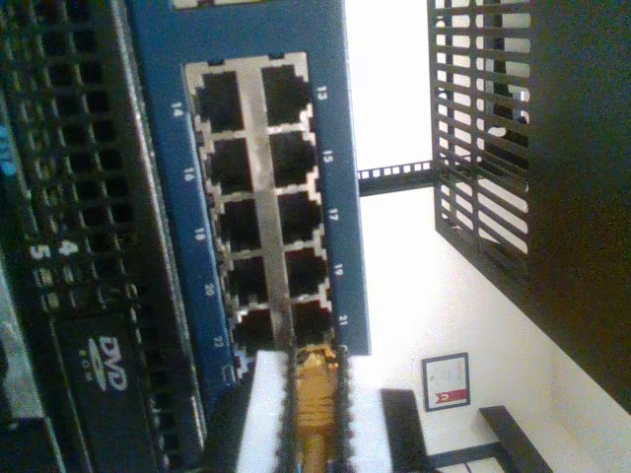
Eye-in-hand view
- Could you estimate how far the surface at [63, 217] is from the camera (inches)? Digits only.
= 4.8
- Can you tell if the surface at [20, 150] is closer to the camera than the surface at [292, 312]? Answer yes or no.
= yes
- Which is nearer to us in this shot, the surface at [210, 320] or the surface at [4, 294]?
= surface at [4, 294]
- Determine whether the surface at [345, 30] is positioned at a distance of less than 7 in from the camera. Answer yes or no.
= yes
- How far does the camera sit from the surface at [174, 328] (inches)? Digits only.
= 5.3
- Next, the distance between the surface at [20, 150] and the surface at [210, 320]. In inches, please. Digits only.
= 2.3
